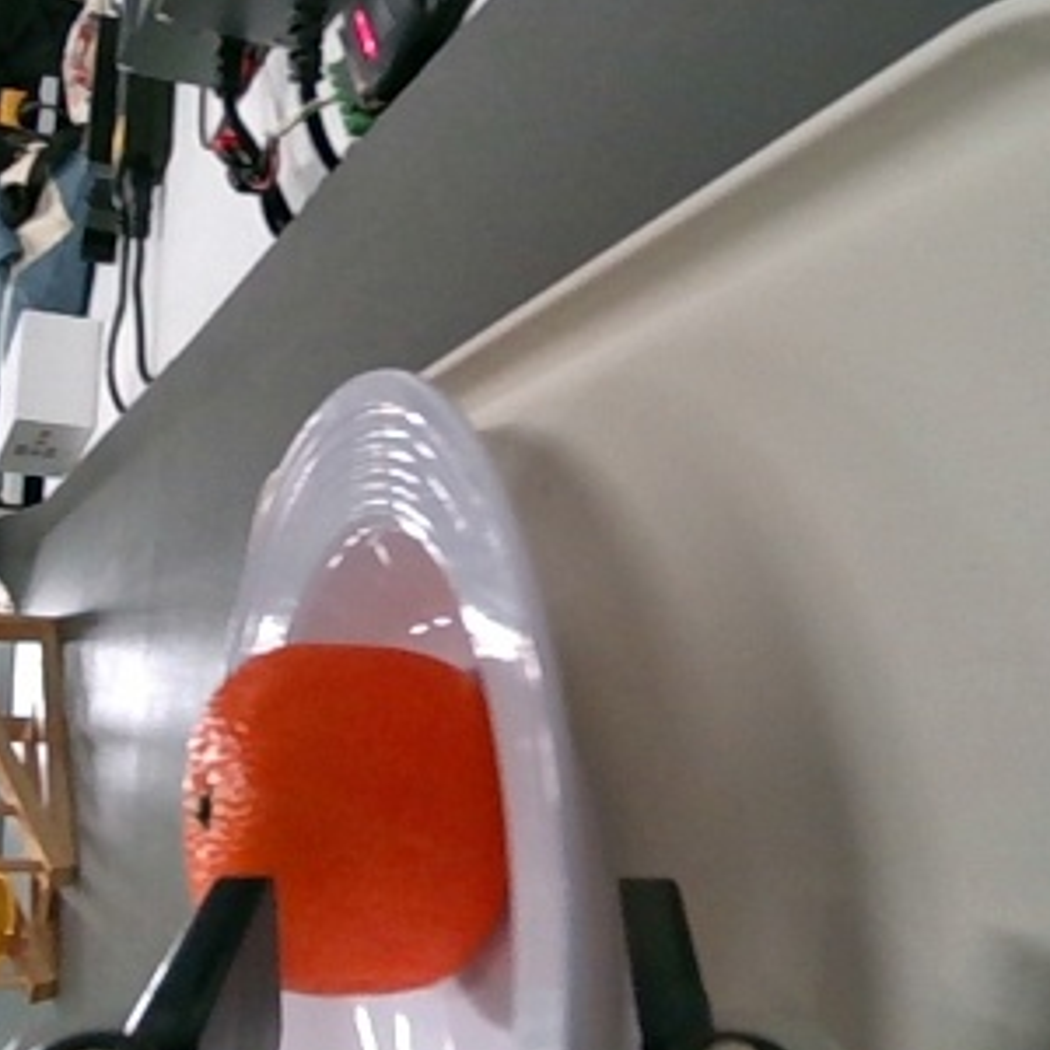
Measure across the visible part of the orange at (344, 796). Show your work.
True size ≈ 6.1 cm
Edge pixels: (344, 645), (344, 992)
Size in the image = 992 − 645 = 347 px
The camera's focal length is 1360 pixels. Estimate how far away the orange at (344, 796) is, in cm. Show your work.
Distance from the camera = focal length × true size ÷ size in the image = 1360 × 6.1 ÷ 347 = 23.9 cm
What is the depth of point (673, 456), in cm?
23.3
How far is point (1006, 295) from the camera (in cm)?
16.6
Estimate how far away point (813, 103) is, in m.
0.210
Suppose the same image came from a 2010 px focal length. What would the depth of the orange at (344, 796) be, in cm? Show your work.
Distance from the camera = focal length × true size ÷ size in the image = 2010 × 6.1 ÷ 347 = 35.3 cm
